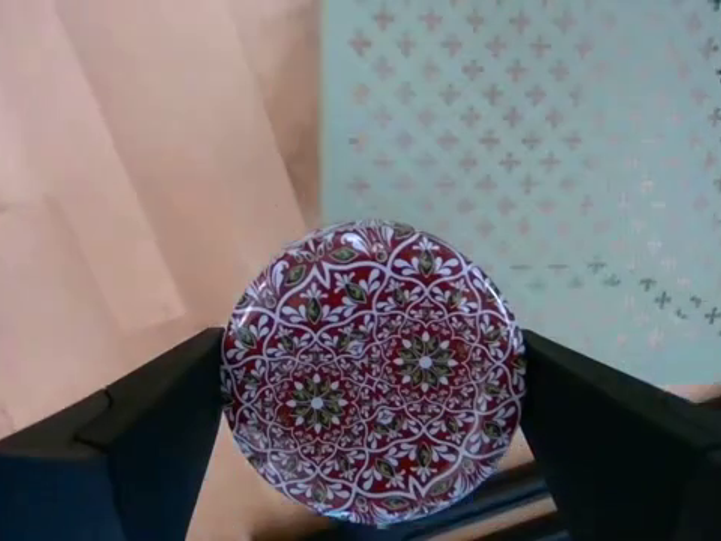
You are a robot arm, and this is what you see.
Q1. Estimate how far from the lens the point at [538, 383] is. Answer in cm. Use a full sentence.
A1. Relative to the camera, the point at [538, 383] sits at a depth of 9.4 centimetres.

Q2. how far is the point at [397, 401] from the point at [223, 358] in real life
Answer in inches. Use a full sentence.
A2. The real-world distance between the point at [223, 358] and the point at [397, 401] is approximately 1.4 inches.

